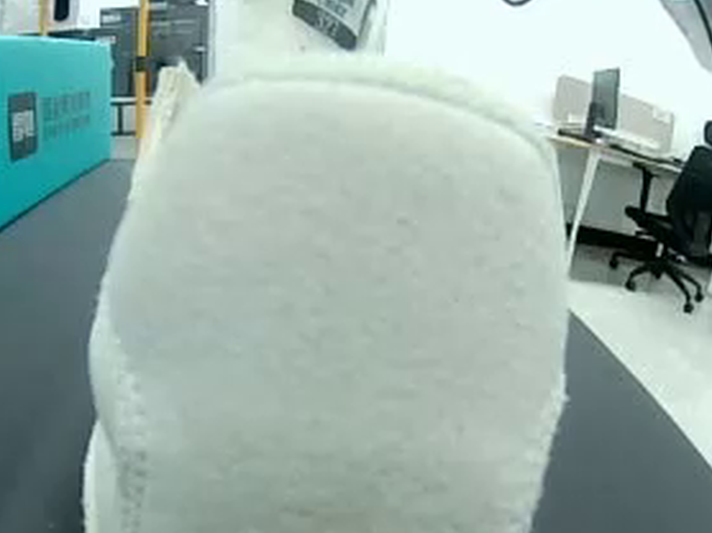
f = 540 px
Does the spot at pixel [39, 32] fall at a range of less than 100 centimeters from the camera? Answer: no
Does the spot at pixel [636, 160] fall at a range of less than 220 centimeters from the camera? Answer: no
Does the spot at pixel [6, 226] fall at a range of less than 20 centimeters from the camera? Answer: no
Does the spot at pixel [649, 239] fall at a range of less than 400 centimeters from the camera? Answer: yes
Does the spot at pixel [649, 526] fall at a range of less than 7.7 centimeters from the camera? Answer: no
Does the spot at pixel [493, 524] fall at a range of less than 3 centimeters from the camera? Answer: no
